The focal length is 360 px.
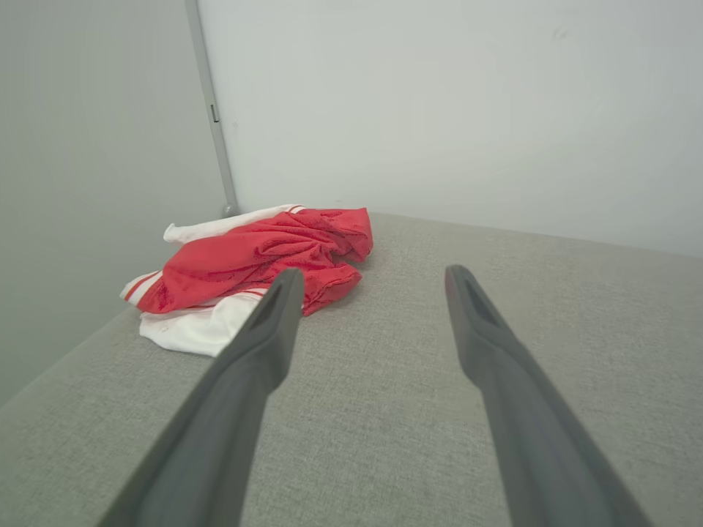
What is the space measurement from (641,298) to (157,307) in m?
0.451

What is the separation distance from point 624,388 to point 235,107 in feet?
2.683

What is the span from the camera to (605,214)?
57.7cm

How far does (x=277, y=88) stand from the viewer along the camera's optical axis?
71.5 cm

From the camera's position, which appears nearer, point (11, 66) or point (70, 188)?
point (11, 66)

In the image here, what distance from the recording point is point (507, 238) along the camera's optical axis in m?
0.449

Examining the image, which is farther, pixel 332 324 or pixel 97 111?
pixel 97 111

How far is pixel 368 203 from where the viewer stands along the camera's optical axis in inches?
29.69

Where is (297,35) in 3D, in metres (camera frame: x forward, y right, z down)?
(0.649, -0.100, -0.421)

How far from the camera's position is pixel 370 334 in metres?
0.298

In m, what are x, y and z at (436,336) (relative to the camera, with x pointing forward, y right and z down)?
(0.290, 0.070, 0.060)

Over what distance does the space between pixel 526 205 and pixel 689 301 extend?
0.350 metres

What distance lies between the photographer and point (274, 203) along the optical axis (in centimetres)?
86.1

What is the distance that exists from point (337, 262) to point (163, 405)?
7.71 inches

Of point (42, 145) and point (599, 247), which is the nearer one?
point (599, 247)

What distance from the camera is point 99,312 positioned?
2.110ft

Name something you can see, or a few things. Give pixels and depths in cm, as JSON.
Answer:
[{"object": "jersey", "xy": [253, 259], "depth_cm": 32.6}]

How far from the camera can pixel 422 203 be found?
2.317ft
